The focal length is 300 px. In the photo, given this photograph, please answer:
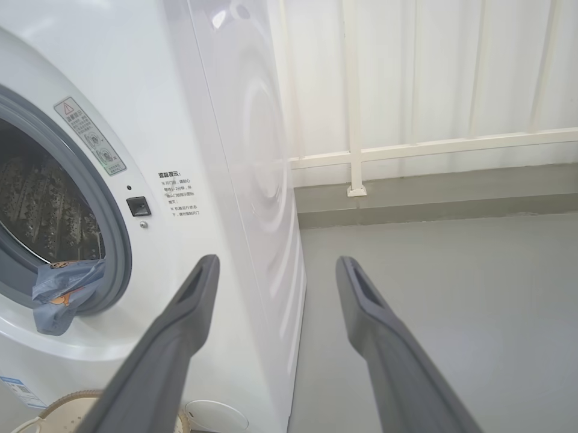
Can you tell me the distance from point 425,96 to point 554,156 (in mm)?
534

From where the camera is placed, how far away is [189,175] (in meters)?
0.262

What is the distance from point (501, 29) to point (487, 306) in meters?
0.790

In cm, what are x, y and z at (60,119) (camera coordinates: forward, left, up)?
(27.0, 22.5, 9.6)

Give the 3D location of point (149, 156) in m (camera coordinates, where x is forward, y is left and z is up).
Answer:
(0.257, 0.126, 0.054)

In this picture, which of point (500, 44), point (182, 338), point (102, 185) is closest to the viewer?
point (182, 338)

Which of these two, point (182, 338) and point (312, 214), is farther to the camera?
point (312, 214)

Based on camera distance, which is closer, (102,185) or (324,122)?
(102,185)

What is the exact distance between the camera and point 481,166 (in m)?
1.106

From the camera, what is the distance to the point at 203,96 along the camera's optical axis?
25.8cm

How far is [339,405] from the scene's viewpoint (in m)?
0.534

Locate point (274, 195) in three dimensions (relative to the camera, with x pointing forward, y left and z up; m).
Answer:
(0.494, 0.024, 0.035)

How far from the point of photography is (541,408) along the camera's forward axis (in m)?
0.482

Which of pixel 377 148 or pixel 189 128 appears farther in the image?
pixel 377 148

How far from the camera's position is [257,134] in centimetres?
41.5

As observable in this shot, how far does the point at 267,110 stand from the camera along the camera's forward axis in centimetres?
47.6

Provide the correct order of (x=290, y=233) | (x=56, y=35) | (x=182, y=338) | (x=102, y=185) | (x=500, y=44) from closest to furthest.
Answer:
(x=182, y=338) < (x=56, y=35) < (x=102, y=185) < (x=290, y=233) < (x=500, y=44)

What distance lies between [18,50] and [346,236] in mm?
905

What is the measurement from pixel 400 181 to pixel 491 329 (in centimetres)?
62.7

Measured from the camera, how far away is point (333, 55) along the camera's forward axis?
0.912m

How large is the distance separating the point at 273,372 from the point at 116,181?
0.333 meters

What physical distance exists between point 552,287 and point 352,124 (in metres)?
0.677

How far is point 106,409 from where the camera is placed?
0.051m
